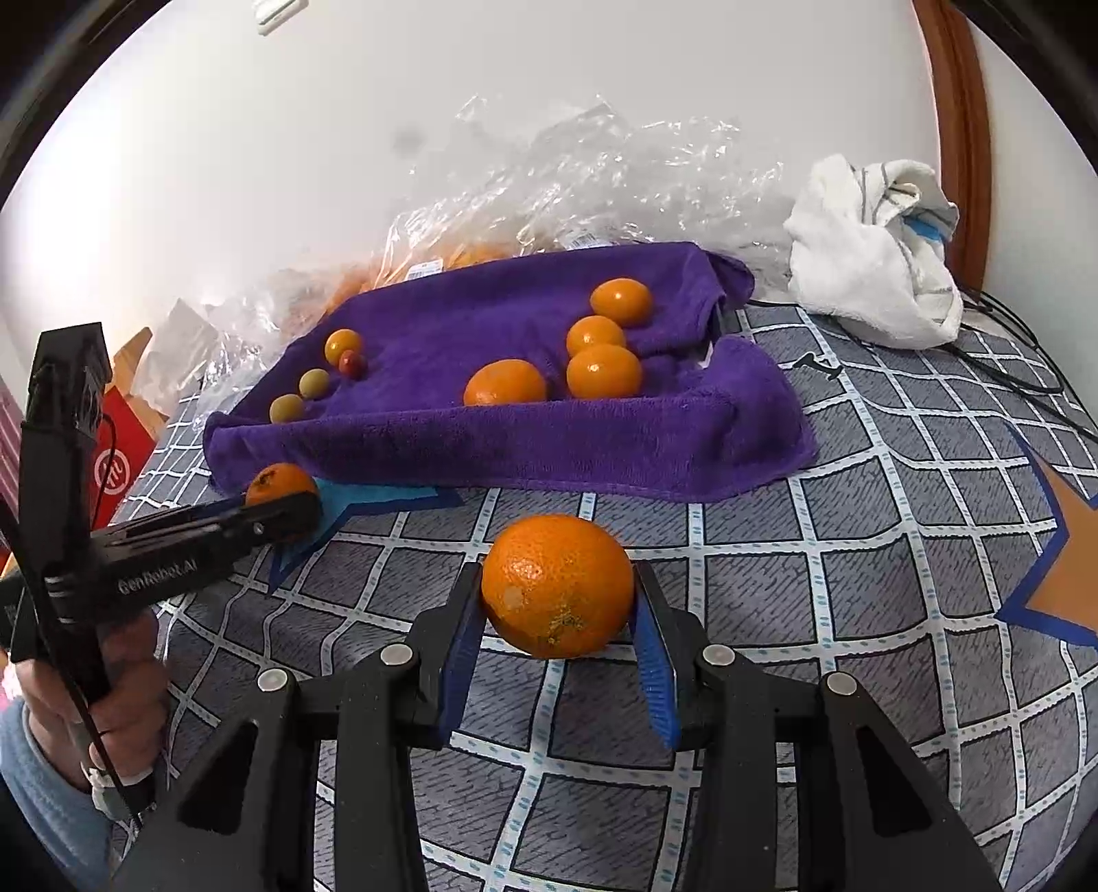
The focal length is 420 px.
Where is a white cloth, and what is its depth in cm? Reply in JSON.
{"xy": [871, 233], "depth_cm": 17.1}
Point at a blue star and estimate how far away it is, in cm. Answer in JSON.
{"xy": [341, 499], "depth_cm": 20.3}
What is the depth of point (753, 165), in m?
0.290
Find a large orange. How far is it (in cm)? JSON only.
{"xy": [558, 577], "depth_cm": 10.0}
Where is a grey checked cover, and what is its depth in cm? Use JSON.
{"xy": [875, 565], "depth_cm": 11.3}
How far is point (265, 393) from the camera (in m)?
0.271
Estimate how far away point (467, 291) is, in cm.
33.3
